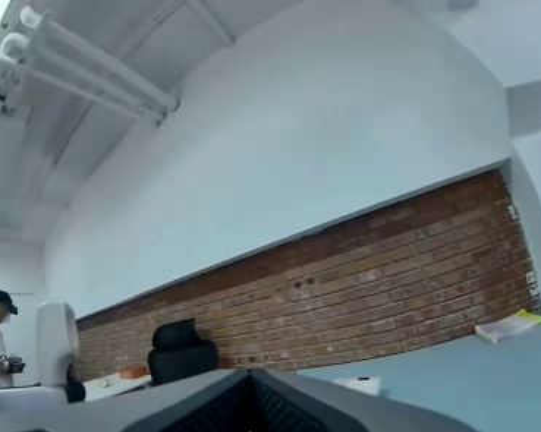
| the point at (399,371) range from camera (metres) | 0.65 |
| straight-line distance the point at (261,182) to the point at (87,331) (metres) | 2.91 |
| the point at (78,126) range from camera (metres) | 1.79 |
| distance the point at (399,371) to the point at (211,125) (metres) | 1.70 |
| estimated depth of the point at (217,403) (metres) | 0.06 |
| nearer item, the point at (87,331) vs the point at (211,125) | point at (211,125) |
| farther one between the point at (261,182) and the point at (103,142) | point at (103,142) |
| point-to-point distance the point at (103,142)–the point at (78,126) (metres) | 0.34 |
